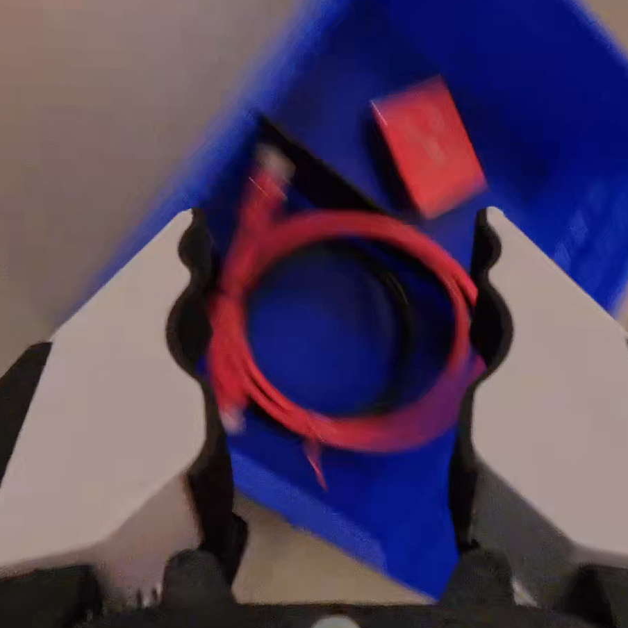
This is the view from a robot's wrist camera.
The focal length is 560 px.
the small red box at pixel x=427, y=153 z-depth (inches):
13.0
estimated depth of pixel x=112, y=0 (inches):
11.6
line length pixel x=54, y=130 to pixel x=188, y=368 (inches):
9.8
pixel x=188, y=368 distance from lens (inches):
4.0
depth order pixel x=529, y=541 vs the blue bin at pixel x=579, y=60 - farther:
blue bin at pixel x=579, y=60
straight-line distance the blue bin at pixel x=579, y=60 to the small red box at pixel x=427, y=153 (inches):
3.8
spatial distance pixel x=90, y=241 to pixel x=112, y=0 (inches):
5.2
